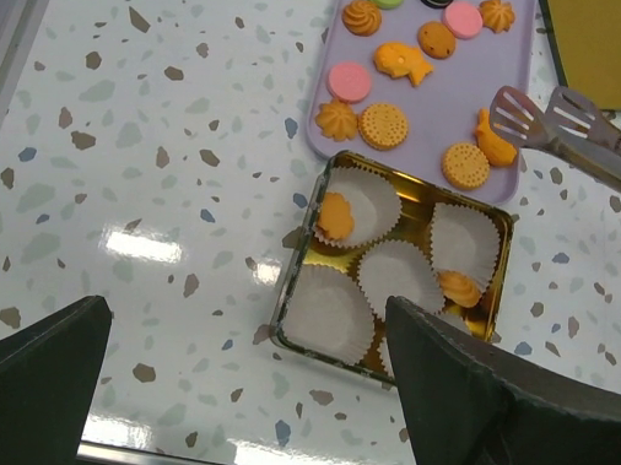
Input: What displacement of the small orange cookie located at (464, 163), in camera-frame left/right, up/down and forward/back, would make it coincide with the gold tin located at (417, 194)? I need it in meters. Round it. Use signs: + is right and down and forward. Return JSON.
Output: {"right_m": -0.06, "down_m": 0.03, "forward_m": -0.04}
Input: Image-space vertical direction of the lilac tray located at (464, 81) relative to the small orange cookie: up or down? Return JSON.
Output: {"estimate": "up"}
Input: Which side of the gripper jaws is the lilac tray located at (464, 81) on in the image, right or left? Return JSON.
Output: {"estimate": "right"}
